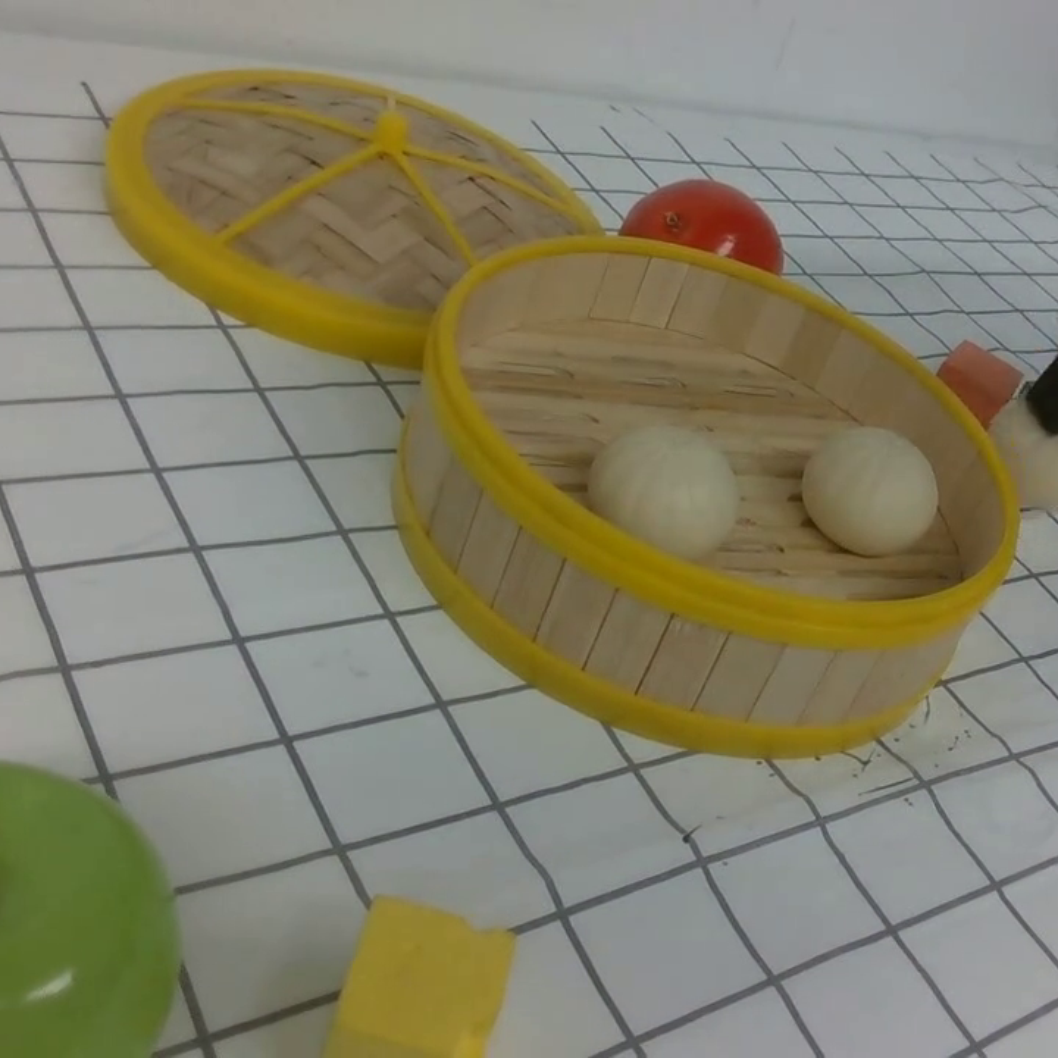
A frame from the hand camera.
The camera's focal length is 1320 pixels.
Please report the distance between the lens and the basket at <763, 651>. Reply in plain English.
40.6 cm, roughly.
Find the true width of the basket at <763, 651>. Reply in plain English.
Probably around 19.2 cm.
